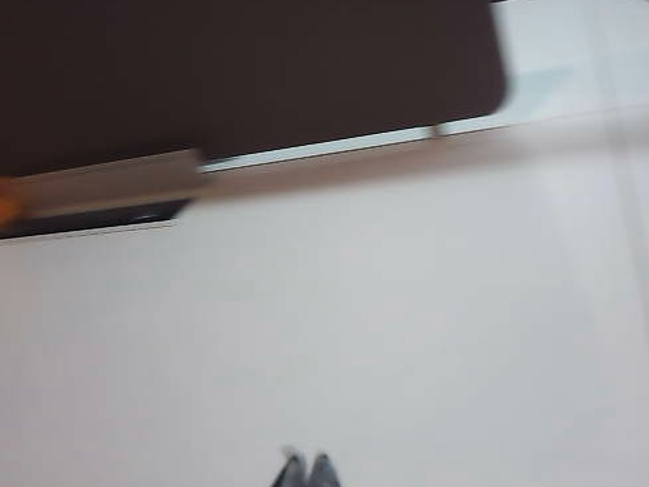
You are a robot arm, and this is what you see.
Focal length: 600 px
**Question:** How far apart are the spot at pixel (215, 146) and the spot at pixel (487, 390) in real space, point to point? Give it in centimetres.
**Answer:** About 57.1 centimetres.

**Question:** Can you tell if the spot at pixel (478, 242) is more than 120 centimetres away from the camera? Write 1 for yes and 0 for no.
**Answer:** 0

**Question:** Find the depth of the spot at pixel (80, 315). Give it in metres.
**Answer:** About 0.624 metres.

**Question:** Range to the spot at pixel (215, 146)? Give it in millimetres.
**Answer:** About 832 millimetres.

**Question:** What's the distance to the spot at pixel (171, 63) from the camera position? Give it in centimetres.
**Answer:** About 76.5 centimetres.

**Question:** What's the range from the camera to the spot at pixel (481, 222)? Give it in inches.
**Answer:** About 21.1 inches.

